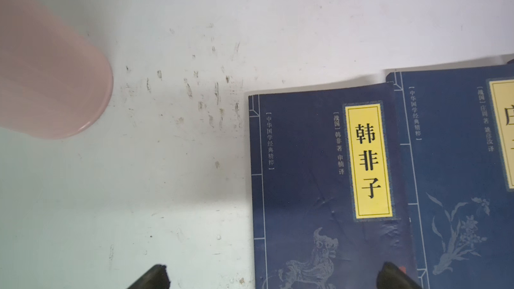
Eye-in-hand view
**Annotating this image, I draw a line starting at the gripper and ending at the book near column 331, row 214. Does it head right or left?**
Right.

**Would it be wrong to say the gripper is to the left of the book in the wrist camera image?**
No.

